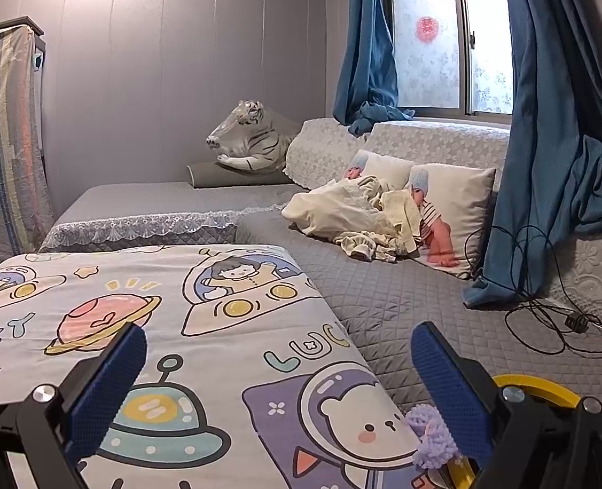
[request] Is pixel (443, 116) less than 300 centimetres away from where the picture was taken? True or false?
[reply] True
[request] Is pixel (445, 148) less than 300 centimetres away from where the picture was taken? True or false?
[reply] True
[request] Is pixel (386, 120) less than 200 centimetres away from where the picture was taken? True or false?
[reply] True
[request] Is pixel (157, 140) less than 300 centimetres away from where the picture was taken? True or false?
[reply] True
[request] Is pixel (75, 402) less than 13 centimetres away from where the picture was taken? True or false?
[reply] True
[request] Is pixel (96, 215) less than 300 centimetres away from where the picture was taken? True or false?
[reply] True
